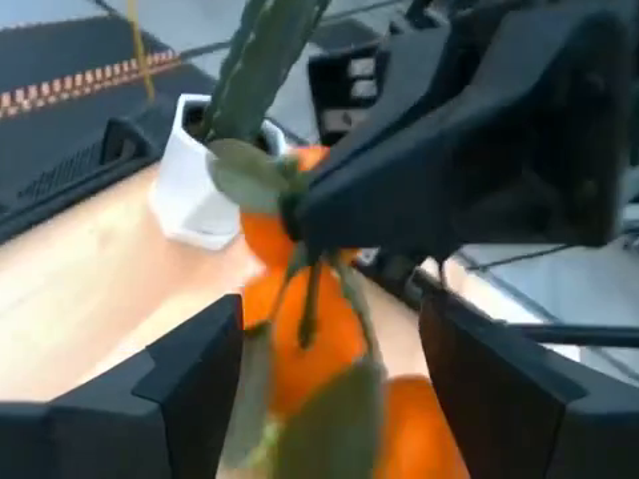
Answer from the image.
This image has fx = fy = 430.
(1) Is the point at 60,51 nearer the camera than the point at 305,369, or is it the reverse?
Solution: It looks like the point at 305,369 is nearer.
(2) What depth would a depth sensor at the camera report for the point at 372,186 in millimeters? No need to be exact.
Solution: Depth: 95 mm.
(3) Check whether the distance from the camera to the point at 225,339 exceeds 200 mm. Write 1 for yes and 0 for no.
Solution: 0
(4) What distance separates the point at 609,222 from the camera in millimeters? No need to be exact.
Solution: About 112 mm from the camera.
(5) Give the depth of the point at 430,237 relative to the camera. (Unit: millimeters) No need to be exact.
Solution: Close to 104 mm.
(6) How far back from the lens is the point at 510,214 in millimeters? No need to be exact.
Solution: Its depth is about 111 mm.
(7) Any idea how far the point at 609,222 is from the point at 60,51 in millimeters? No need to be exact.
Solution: About 2608 mm, straight-line.
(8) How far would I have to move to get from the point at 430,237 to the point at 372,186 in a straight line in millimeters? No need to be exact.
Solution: Somewhere around 20 mm.
